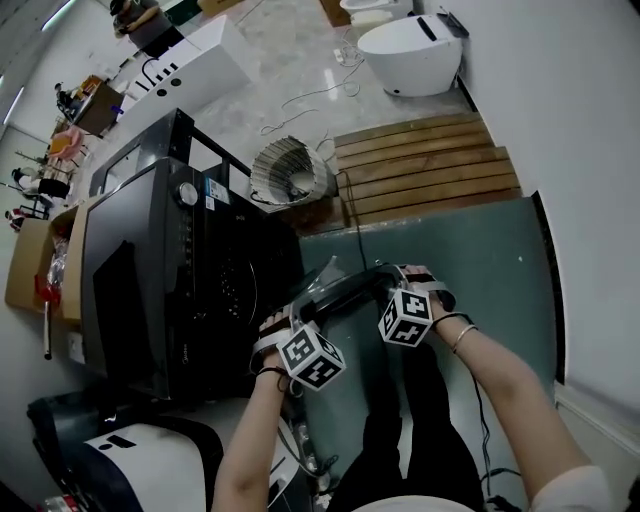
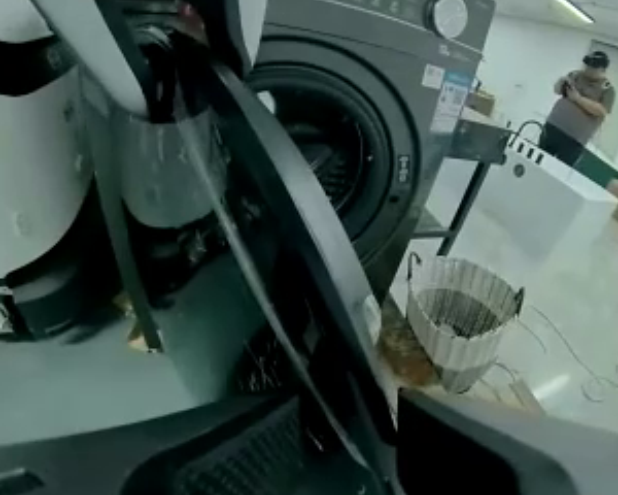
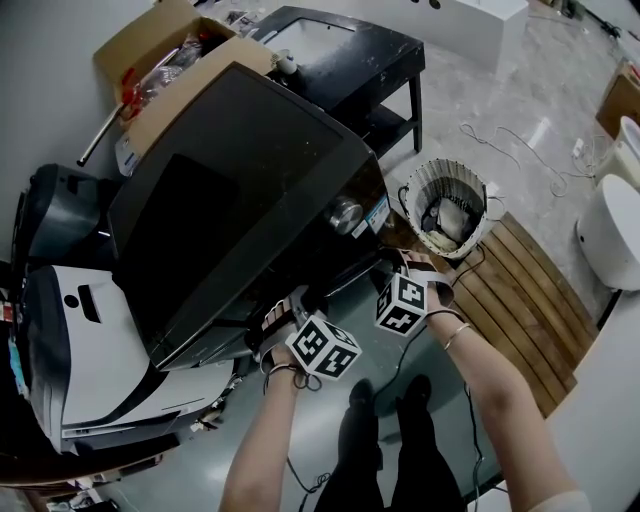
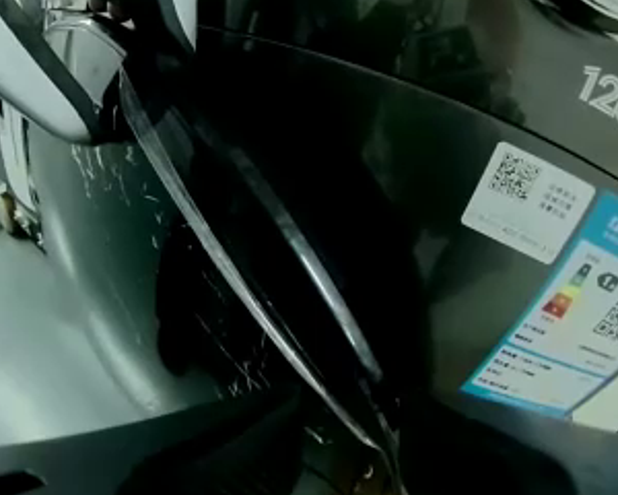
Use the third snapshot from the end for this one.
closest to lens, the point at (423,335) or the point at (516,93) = point at (423,335)
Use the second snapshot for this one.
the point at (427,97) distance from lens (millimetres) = 488
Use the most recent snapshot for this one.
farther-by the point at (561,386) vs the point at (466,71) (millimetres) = 34
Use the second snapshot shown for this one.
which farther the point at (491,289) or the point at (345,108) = point at (491,289)
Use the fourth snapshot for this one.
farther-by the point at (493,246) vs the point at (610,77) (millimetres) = 46
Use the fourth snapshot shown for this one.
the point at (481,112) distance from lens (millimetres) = 96
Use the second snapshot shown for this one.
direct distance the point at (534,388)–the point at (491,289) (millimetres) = 627
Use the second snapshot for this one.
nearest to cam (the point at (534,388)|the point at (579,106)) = point at (534,388)
